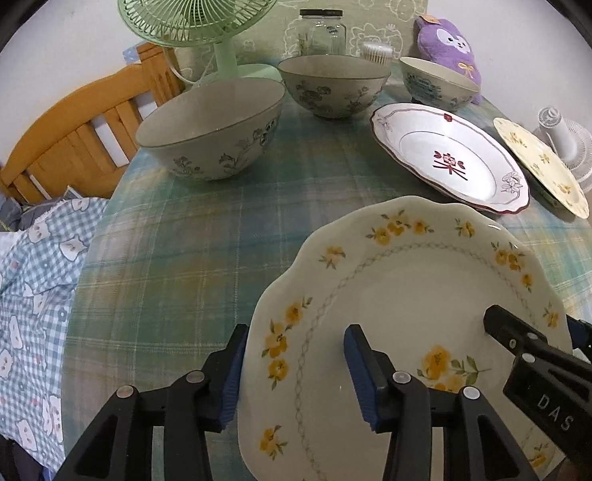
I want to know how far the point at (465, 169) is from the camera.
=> The depth is 0.206 m.
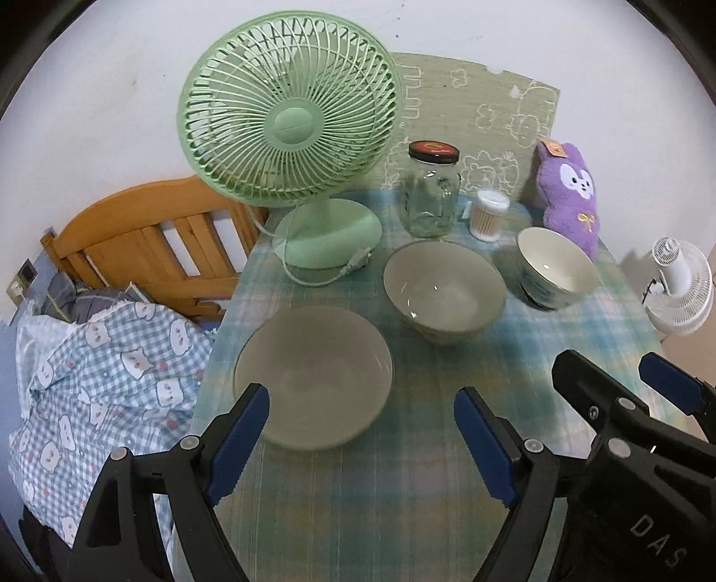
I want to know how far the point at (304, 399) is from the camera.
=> The depth is 0.233 m.
